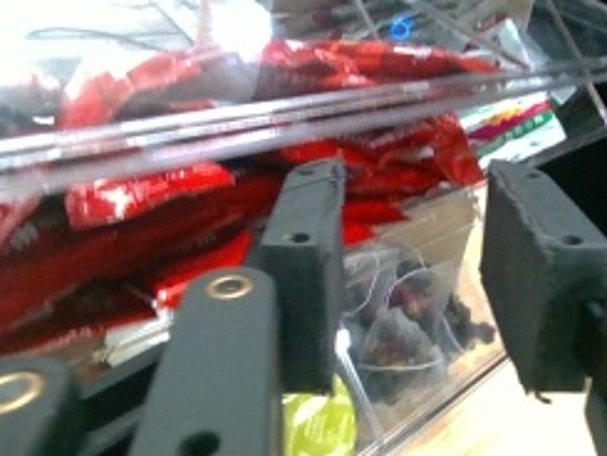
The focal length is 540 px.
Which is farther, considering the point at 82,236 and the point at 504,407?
the point at 504,407

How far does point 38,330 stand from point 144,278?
0.66 inches

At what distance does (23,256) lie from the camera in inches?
3.36

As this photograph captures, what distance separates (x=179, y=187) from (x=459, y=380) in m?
0.219

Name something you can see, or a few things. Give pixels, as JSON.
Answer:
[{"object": "clear organizer", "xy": [226, 102]}]

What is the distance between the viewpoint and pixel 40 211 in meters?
0.086

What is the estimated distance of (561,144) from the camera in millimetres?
229

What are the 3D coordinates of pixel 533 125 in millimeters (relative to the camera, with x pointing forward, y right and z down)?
(231, 105, -47)

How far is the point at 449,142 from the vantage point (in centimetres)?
15.2

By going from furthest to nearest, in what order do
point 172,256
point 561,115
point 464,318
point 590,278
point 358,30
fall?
1. point 464,318
2. point 561,115
3. point 358,30
4. point 172,256
5. point 590,278

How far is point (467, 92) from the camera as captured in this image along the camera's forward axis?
13.7cm

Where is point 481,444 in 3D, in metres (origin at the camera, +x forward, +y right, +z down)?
(0.333, 0.114, 0.138)

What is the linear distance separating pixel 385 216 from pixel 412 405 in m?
0.148

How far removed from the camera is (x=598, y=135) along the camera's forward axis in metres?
0.243

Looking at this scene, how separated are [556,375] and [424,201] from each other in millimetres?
81

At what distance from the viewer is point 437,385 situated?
27.1cm

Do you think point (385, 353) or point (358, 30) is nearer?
point (358, 30)

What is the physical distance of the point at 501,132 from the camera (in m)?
0.219
